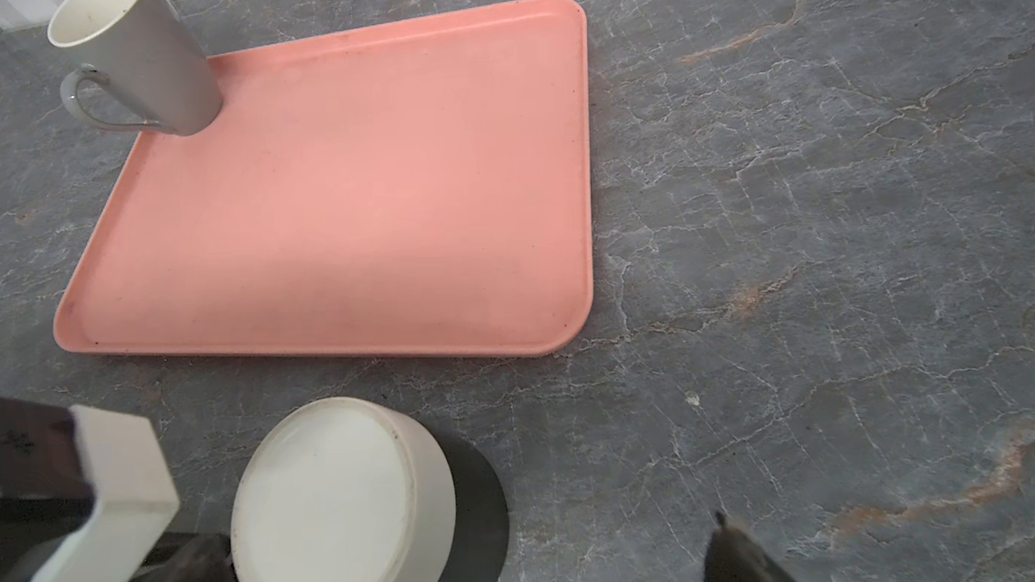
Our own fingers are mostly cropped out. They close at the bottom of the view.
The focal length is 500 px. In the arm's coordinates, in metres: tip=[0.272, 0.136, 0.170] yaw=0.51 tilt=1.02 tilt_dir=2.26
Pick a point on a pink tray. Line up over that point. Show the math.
Pink tray: pixel (367, 215)
Where the gripper would land: (559, 581)
Offset right in the picture ≈ -0.107 m
Offset up in the picture ≈ 0.206 m
Picture right, in the arm's axes = (cos(yaw), sin(yaw)) = (cos(0.51), sin(0.51)) = (0.873, 0.488)
Picture up, in the arm's axes = (-sin(yaw), cos(yaw)) = (-0.488, 0.873)
Move = offset right * picture right + offset up * picture up = -0.107 * (0.873, 0.488) + 0.206 * (-0.488, 0.873) = (-0.194, 0.128) m
Target = tip + move = (0.272, 0.136) + (-0.194, 0.128) = (0.078, 0.264) m
Length of the move = sqrt((-0.194)^2 + 0.128^2) = 0.232 m
Lined up already (within 0.02 m)? 0.232 >= 0.02, so no
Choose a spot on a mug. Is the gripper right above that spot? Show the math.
Mug: pixel (164, 73)
Where the gripper would land: (559, 581)
Offset right in the picture ≈ -0.254 m
Offset up in the picture ≈ 0.315 m
Picture right, in the arm's axes = (cos(yaw), sin(yaw)) = (cos(0.51), sin(0.51)) = (0.873, 0.488)
Picture up, in the arm's axes = (-sin(yaw), cos(yaw)) = (-0.488, 0.873)
Move = offset right * picture right + offset up * picture up = -0.254 * (0.873, 0.488) + 0.315 * (-0.488, 0.873) = (-0.375, 0.151) m
Target = tip + move = (0.272, 0.136) + (-0.375, 0.151) = (-0.103, 0.287) m
Length of the move = sqrt((-0.375)^2 + 0.151^2) = 0.404 m
Lined up (within 0.02 m)? 0.404 >= 0.02, so no
